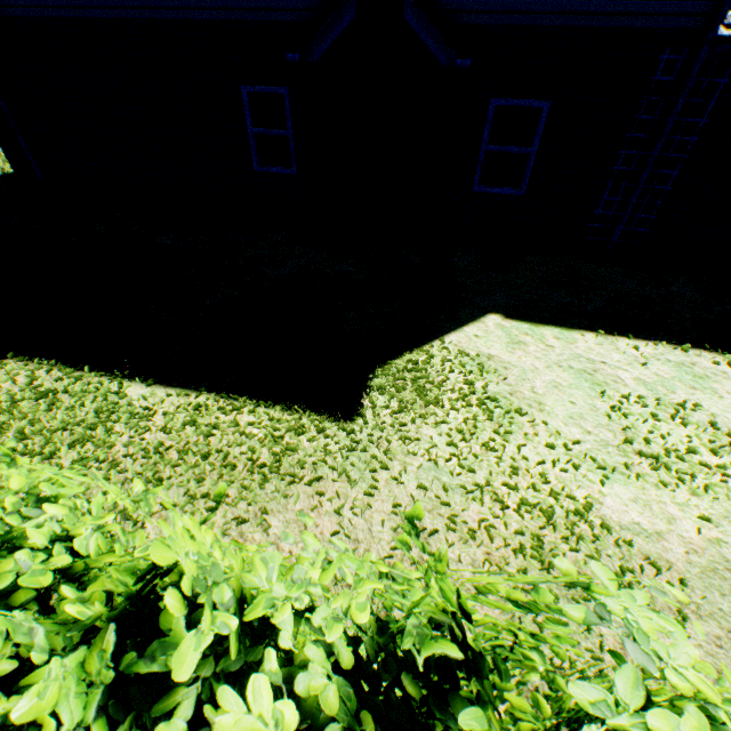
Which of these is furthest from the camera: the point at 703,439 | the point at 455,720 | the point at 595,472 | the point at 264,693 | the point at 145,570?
the point at 703,439

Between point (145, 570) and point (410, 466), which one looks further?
point (410, 466)

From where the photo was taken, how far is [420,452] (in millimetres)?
4055

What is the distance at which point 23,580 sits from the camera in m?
1.11

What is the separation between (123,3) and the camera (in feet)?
23.4

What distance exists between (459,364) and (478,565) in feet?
8.56

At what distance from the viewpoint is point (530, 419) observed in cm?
445

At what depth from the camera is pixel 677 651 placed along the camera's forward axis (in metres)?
1.08

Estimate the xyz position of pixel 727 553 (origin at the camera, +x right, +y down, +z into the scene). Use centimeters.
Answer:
(328, 171, 332)

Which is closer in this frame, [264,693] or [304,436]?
[264,693]

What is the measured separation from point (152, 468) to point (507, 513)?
363cm

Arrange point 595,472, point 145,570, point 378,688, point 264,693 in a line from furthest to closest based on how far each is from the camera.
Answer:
1. point 595,472
2. point 378,688
3. point 145,570
4. point 264,693

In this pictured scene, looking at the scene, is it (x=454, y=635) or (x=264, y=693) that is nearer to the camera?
(x=264, y=693)

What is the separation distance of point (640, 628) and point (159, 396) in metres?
4.93

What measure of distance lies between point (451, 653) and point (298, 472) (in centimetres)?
305

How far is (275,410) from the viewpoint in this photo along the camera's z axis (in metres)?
4.46

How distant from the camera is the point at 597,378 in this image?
501 centimetres

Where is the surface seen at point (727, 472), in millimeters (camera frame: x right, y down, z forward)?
(3918, 1157, 3961)

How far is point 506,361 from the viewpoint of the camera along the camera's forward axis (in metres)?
5.23

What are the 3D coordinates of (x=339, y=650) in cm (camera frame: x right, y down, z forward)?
(-8, 85, 108)

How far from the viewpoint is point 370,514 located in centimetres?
352

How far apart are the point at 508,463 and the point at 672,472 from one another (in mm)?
1749

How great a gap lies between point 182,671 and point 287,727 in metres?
0.29
